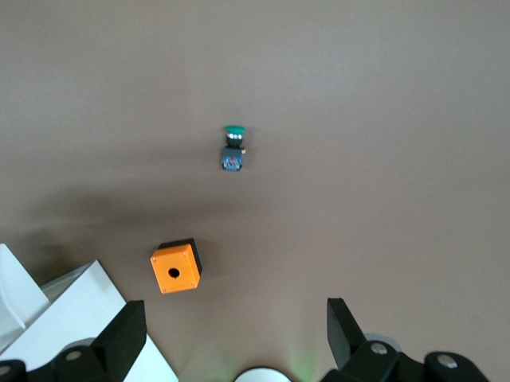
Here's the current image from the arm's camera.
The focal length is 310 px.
[request] Determine how far the end effector tips are from the orange box at (176, 260).
[reply] The orange box at (176, 260) lies roughly 17.3 in from the fingertips.
